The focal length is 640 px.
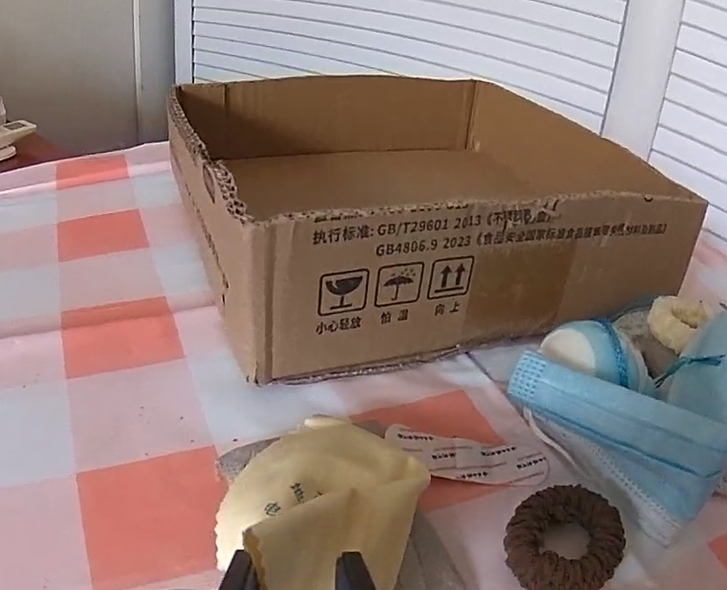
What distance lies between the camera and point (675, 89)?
0.509 meters

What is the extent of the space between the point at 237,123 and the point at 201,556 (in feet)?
1.088

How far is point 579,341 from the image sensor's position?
0.247m

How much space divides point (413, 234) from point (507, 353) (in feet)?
0.297

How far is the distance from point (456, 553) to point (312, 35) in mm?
770

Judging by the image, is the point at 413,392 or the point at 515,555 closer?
the point at 515,555

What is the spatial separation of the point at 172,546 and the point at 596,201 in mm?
228

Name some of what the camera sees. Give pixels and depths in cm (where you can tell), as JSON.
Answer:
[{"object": "table", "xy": [31, 370], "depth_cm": 25.9}, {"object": "cloth", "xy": [325, 499]}, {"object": "scrunchie", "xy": [564, 540], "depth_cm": 20.5}, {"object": "masks", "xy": [635, 422], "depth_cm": 20.5}, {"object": "box", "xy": [428, 249], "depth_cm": 25.6}]

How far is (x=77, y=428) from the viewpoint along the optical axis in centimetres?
23.4

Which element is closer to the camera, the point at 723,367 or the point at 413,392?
the point at 723,367

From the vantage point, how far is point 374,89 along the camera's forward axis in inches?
18.74

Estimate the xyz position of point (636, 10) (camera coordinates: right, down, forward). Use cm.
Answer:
(24.5, -26.3, 50.1)

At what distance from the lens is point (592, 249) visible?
29.4 centimetres

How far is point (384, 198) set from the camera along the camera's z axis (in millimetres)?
419

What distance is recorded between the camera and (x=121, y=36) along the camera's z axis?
3.176 feet

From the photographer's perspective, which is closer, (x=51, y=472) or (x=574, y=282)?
(x=51, y=472)

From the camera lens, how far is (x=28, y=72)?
0.872 metres

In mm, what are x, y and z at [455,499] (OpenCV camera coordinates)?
(35, 74, 225)
